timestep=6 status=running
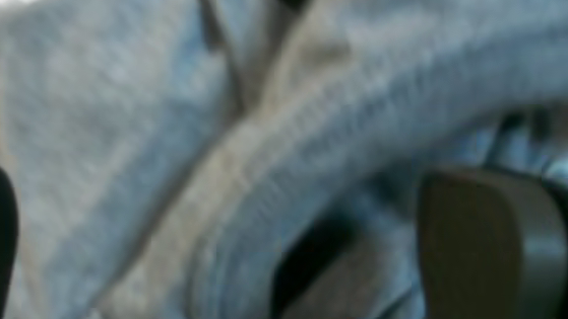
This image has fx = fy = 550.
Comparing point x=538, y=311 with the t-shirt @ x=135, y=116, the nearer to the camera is point x=538, y=311.
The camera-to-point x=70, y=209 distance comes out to 19.3 cm.
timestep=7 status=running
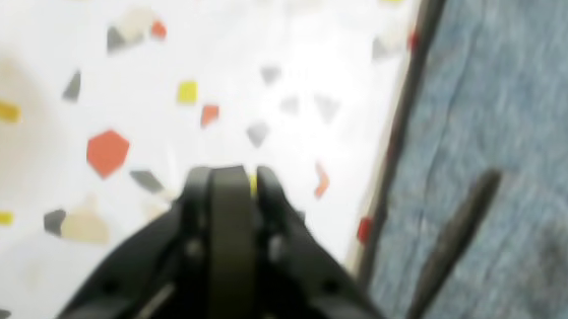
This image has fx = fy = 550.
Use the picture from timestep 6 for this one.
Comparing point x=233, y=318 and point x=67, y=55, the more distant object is point x=67, y=55.
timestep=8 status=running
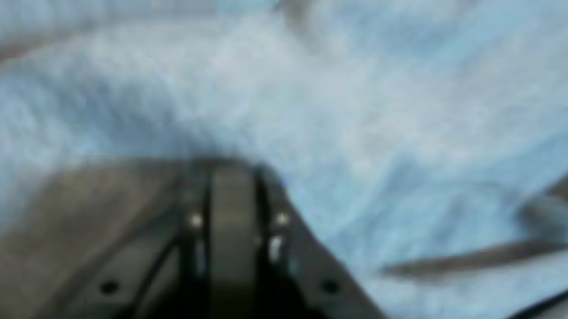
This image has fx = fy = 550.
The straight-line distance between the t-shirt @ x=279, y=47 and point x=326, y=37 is 1.5 cm.
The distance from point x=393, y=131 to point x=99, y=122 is 8.3 cm.
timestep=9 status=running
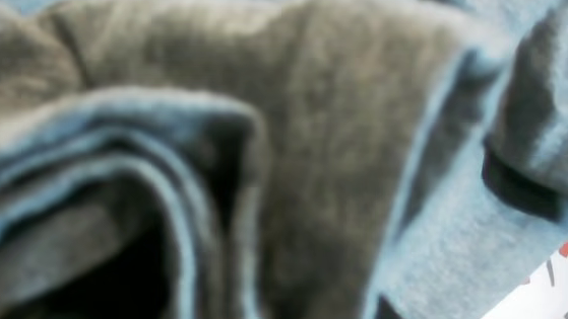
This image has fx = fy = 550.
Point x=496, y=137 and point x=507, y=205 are 3.4 cm apart.
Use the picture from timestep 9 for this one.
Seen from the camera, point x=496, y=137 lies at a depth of 22.9 cm.
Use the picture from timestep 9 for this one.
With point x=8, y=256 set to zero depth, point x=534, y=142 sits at 14.0 cm.
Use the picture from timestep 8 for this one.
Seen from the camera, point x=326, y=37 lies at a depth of 15.7 cm.
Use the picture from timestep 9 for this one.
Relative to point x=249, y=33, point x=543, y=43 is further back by 11.8 cm.
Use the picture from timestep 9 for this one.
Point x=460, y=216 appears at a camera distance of 23.4 cm.
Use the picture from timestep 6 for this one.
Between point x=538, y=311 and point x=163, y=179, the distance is 14.5 cm.
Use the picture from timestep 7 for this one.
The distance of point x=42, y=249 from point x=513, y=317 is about 15.7 cm.
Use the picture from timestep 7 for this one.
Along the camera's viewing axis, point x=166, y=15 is 17.0 cm out.
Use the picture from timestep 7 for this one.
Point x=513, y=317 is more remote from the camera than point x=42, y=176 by 3.6 cm.
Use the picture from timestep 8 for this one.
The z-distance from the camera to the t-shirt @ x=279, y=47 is 15.0 cm.
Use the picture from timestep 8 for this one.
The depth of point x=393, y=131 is 16.3 cm.
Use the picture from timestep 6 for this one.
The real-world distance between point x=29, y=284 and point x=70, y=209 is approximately 3.3 cm.
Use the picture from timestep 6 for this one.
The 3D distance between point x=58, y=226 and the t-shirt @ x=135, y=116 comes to 4.9 cm.
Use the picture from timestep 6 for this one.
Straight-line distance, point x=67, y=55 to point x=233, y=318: 11.8 cm.
